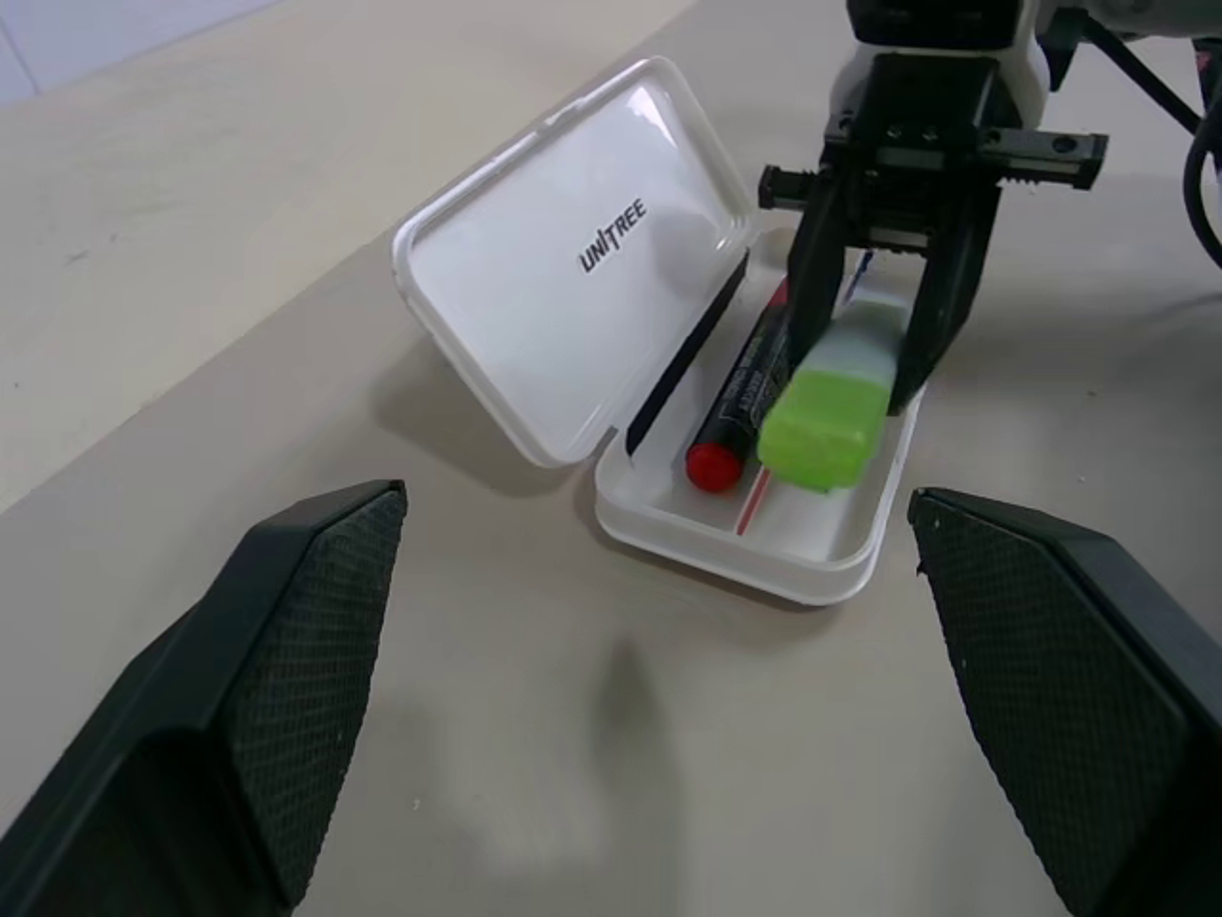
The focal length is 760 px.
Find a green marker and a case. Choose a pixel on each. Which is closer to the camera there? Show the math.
Green marker: pixel (821, 430), depth ~ 18.9 cm
Case: pixel (575, 276), depth ~ 25.1 cm
Depths: 18.9 < 25.1
Answer: green marker
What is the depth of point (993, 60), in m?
0.201
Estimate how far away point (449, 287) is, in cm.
21.0
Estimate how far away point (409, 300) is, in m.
0.201
